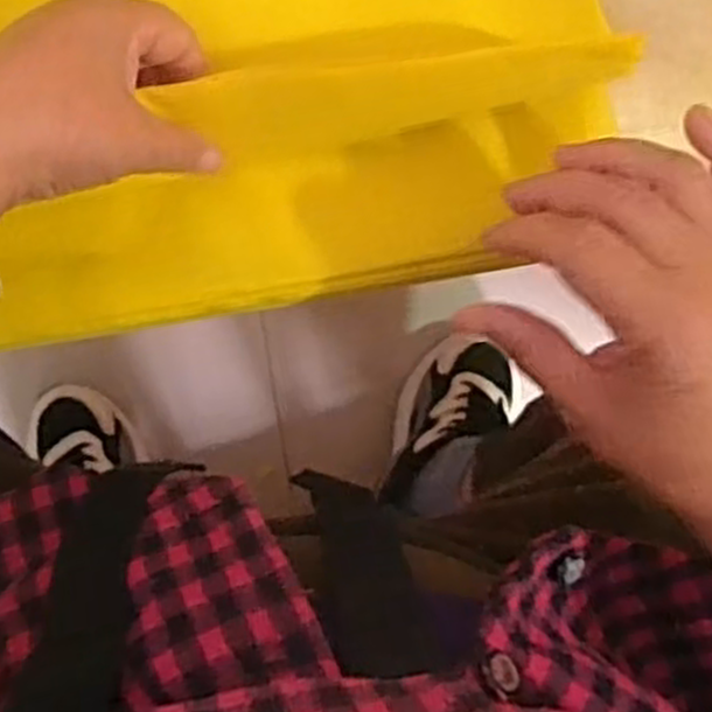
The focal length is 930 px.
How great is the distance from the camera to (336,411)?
0.82 m

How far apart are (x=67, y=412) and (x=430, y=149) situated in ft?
1.56

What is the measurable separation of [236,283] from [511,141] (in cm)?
12.7

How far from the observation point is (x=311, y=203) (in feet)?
1.23

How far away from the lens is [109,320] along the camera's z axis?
0.38 metres

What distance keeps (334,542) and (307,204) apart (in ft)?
0.54

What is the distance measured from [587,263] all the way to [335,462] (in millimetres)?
544

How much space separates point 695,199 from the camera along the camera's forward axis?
1.023 ft

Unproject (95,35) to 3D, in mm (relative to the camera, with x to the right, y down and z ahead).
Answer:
(-89, -110, 298)

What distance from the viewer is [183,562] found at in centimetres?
33.4

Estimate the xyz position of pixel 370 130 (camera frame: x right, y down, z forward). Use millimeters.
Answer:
(5, -95, 374)

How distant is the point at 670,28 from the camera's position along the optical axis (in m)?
0.42

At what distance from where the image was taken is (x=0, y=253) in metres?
0.36

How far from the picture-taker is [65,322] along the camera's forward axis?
0.37 meters

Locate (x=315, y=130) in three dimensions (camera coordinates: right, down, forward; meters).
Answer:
(-0.017, -0.094, 0.371)

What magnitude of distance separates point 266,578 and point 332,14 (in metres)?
0.23

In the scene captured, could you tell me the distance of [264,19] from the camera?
0.38m

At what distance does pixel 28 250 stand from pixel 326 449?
484mm
